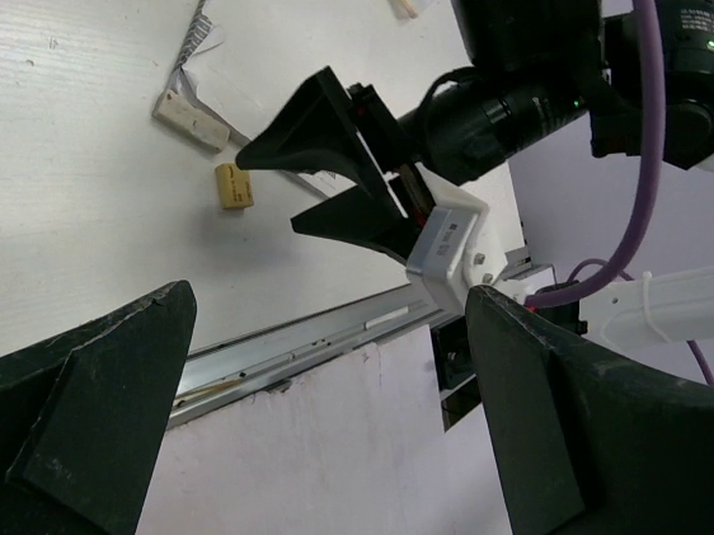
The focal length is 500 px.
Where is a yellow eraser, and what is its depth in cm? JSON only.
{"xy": [234, 187], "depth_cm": 36.7}
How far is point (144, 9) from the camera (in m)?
0.346
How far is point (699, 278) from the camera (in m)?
0.433
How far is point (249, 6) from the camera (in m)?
0.419
